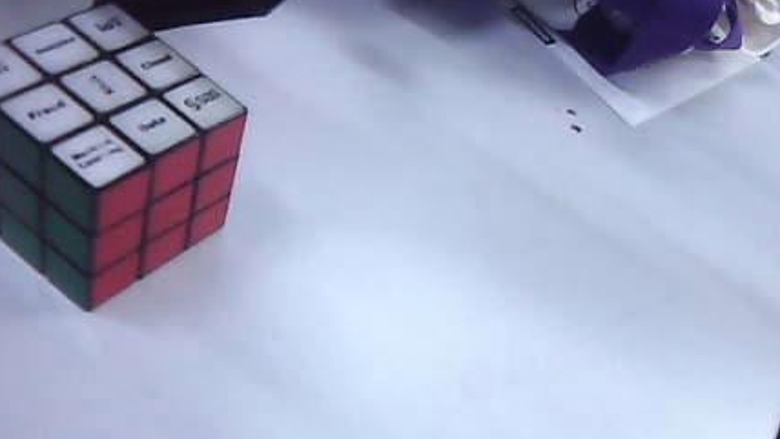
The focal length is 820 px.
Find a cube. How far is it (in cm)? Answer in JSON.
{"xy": [95, 144], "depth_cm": 22.0}
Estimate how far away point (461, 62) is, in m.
0.400
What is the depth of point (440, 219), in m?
0.332
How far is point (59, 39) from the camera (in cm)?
23.6
